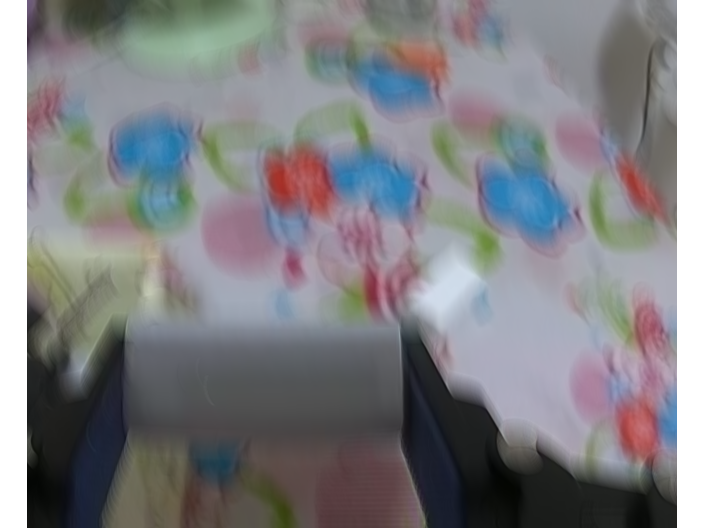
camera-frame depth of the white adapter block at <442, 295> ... 29 cm
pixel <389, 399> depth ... 10 cm
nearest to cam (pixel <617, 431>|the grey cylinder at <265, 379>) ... the grey cylinder at <265, 379>
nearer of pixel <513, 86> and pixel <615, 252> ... pixel <615, 252>
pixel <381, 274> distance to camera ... 34 cm
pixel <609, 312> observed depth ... 33 cm
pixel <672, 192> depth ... 119 cm
